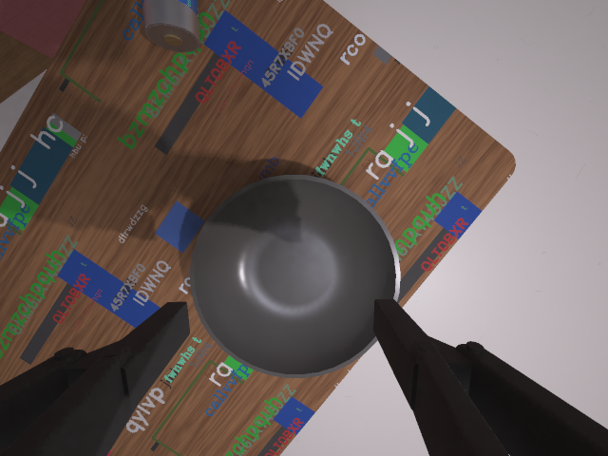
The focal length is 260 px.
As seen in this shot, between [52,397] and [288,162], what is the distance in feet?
0.556

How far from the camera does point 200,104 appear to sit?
0.635ft

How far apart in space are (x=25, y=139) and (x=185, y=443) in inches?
11.15

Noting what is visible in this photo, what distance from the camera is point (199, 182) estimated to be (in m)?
0.201

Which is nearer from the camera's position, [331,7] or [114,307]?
[331,7]

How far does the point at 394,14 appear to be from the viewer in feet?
0.607

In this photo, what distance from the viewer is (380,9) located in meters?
0.185

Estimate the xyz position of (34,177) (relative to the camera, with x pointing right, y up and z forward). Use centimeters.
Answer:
(-21.0, 4.0, 20.2)

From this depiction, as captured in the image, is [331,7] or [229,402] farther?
[229,402]

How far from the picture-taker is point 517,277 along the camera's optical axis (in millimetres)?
208

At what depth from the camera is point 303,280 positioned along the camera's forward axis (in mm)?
205

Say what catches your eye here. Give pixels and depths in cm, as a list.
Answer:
- bowl (293, 275): 20.5 cm

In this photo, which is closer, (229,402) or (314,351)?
(314,351)

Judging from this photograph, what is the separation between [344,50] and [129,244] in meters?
0.222

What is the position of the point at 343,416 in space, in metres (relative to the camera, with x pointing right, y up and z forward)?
(0.034, -0.165, 0.225)

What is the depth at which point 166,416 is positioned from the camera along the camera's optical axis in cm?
22.6

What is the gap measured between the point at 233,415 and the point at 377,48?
31.8 centimetres

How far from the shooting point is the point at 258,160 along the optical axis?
19.8 centimetres
